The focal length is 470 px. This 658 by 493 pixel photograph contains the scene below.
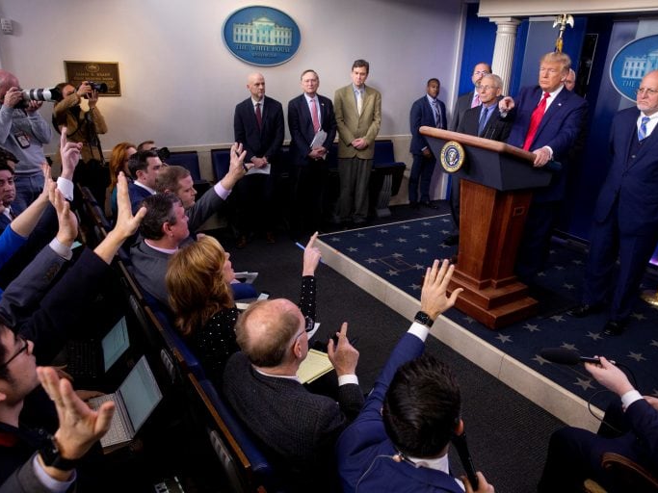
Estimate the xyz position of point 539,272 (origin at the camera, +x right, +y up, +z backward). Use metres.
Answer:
(1.88, -0.24, -4.11)

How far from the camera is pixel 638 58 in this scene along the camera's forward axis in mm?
4253

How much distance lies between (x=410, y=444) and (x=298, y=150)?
437 cm

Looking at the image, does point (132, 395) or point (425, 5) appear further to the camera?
point (425, 5)

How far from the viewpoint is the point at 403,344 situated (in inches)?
62.1

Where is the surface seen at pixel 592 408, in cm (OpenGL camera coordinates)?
(138, -85, -240)

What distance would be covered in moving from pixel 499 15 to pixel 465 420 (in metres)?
4.16

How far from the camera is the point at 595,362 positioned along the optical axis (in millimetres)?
1663

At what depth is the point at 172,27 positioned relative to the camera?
4.79 metres

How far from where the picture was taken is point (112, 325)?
2267mm

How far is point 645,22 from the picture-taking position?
4170mm

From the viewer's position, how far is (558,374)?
8.81 feet

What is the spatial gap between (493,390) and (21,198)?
3684 millimetres

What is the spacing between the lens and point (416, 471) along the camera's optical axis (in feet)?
3.52

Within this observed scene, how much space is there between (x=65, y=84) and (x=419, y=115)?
12.9ft

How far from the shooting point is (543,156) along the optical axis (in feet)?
9.54

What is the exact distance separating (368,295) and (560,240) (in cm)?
244

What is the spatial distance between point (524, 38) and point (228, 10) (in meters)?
3.45

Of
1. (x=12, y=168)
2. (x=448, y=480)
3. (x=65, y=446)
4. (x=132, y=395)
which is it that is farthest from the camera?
(x=12, y=168)

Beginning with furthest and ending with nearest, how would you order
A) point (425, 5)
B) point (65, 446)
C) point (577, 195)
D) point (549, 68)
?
point (425, 5), point (577, 195), point (549, 68), point (65, 446)

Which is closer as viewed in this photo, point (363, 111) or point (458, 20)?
point (363, 111)

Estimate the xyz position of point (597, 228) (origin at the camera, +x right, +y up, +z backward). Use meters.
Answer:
(1.89, 0.13, -3.23)

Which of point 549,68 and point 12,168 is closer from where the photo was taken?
point 12,168
